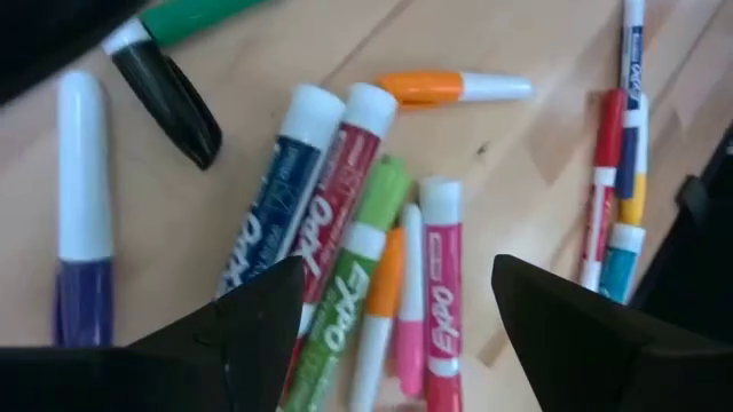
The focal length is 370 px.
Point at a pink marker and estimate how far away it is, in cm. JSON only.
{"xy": [441, 196], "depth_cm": 16.2}
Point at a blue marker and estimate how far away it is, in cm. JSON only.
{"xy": [270, 224], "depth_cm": 12.8}
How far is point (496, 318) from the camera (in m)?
0.209
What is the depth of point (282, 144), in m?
0.129
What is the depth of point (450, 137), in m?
0.173
